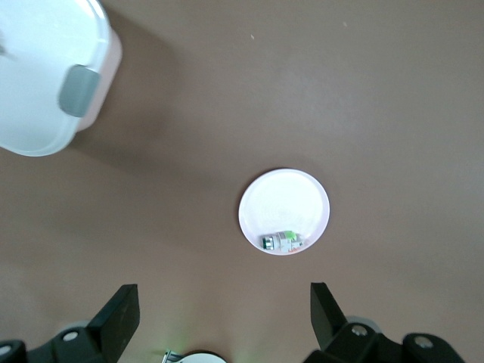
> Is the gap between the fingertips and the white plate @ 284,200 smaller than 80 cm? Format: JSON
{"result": true}
